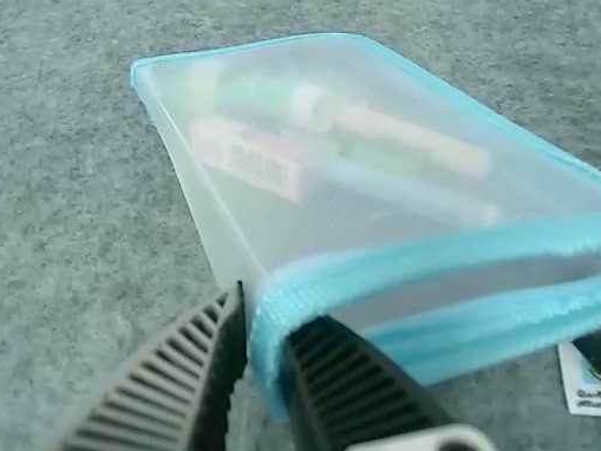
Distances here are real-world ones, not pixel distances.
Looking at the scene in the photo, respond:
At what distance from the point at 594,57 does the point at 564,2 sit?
4.8 cm

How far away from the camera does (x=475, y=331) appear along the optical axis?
148mm

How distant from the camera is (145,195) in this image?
9.34 inches

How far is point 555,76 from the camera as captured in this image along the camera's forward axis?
0.904 ft

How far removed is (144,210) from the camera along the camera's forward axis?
0.764ft

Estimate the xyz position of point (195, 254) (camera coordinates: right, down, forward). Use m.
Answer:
(-0.043, 0.012, 0.220)

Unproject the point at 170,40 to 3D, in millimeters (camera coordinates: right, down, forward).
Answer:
(-73, -103, 297)

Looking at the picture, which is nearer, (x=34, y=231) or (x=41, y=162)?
(x=34, y=231)

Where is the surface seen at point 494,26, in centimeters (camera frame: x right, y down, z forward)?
(10.9, -11.2, 29.8)

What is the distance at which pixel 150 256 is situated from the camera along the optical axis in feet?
0.72

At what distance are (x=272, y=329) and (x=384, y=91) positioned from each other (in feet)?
0.49

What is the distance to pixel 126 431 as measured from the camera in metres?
0.09

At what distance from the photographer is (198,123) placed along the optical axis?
0.21 metres

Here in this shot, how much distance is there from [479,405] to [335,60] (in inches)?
6.36

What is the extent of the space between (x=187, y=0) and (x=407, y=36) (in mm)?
133

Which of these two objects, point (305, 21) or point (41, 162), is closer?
point (41, 162)

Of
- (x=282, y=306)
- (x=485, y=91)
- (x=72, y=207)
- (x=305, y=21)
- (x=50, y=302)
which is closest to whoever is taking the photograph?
(x=282, y=306)

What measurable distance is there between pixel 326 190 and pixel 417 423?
100 millimetres

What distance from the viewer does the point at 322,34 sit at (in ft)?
0.90

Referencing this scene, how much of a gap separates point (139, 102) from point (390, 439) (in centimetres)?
23.2

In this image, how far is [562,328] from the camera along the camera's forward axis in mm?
151

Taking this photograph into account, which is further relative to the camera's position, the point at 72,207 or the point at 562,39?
the point at 562,39

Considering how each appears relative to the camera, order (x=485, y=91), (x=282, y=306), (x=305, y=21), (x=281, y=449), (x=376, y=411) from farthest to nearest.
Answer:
(x=305, y=21) → (x=485, y=91) → (x=281, y=449) → (x=282, y=306) → (x=376, y=411)
